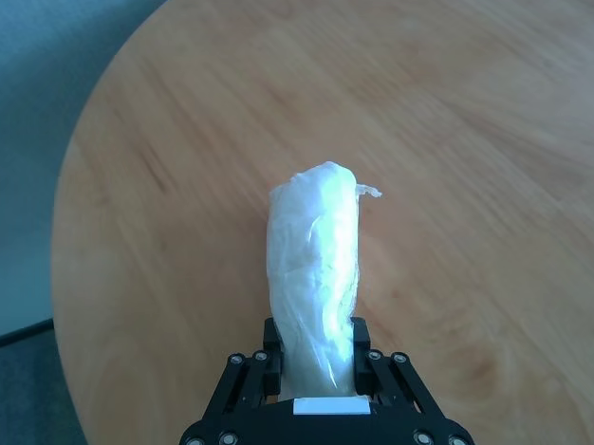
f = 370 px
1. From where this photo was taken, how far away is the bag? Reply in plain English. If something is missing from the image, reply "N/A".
It's roughly 16.0 centimeters from the lens.
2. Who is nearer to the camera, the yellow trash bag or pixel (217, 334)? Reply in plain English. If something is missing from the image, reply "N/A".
N/A
